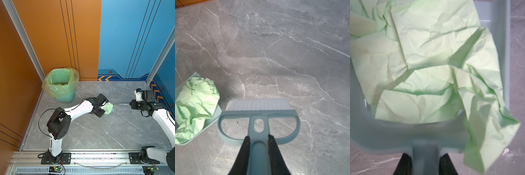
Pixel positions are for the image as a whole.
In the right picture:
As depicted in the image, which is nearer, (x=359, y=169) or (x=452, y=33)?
(x=452, y=33)

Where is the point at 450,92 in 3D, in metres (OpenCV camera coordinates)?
(0.009, 0.003, 0.075)

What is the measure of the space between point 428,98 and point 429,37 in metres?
0.04

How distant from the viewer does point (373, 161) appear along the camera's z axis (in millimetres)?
155

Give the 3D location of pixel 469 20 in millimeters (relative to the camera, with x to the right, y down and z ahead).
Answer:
(25, -50, 85)

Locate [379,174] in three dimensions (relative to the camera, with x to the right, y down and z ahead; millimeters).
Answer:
(-94, 131, 158)

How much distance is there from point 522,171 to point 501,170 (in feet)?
0.11

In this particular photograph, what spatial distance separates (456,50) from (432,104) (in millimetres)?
45

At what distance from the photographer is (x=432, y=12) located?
7.9 centimetres

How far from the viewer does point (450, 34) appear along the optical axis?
83 mm

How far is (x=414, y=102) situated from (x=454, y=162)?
154 millimetres

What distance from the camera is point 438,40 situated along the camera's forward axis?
81 mm

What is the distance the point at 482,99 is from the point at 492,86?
0.01m

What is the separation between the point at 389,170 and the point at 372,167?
0.03 m

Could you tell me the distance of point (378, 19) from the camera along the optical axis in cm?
7.1

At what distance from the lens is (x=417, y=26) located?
7.7 cm

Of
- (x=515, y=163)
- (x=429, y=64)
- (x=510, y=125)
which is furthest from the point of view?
(x=515, y=163)

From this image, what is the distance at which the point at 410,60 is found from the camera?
0.08 m

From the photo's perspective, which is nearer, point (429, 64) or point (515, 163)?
point (429, 64)

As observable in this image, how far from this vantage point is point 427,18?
7.9 centimetres

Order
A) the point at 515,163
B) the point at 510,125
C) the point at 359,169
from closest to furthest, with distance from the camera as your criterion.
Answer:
the point at 510,125
the point at 359,169
the point at 515,163

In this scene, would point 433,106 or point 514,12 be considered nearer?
point 433,106

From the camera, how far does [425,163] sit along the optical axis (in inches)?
2.78
